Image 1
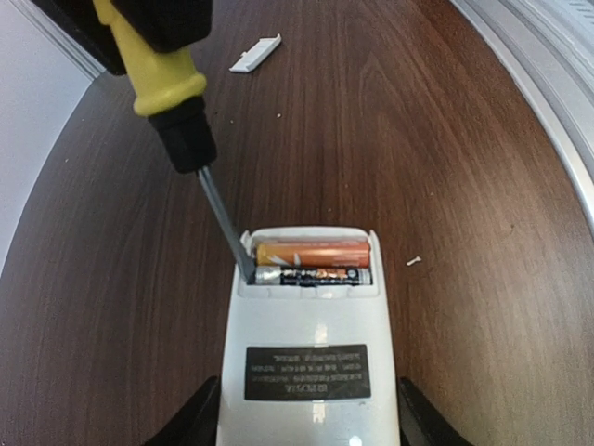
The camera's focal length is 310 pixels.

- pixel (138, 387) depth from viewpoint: 6.0 inches
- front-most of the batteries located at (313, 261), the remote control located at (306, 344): the remote control
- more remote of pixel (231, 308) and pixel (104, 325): pixel (104, 325)
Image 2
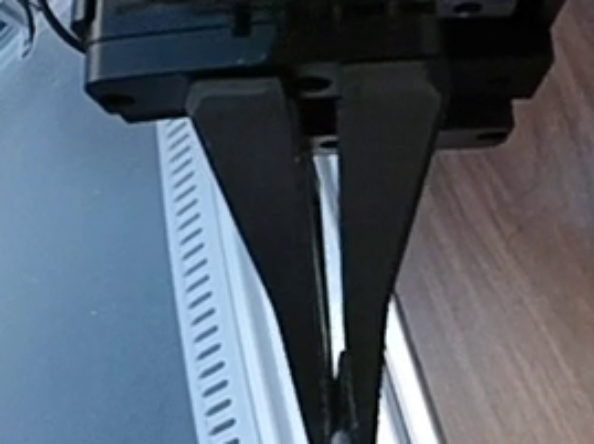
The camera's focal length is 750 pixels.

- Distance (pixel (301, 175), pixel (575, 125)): 8.8 inches
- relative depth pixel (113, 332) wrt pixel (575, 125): 5.3 inches
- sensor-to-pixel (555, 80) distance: 13.3 inches
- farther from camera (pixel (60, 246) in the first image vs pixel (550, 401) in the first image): pixel (60, 246) in the first image
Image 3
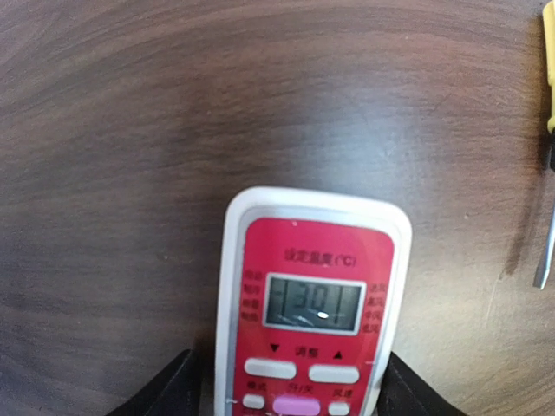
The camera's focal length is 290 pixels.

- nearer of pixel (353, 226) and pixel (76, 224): pixel (353, 226)
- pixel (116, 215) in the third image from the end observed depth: 9.3 inches
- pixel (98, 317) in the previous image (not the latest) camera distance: 18.6 inches
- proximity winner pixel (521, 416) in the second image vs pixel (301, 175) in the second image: pixel (301, 175) in the second image
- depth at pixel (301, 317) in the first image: 3.8 inches
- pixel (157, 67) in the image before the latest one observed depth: 5.5 inches
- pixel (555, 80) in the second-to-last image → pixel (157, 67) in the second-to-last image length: 9.9 inches
